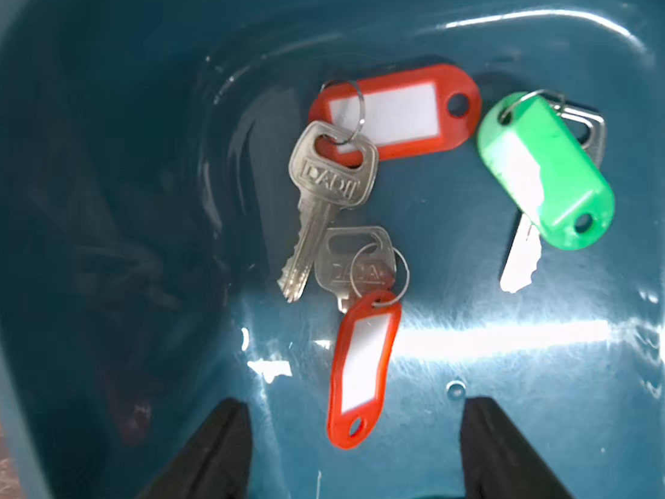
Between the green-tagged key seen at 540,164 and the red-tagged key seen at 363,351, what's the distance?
Roughly 70mm.
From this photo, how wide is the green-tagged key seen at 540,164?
Roughly 31mm.
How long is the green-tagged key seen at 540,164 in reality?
Roughly 45mm.
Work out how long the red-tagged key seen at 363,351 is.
Roughly 48mm.
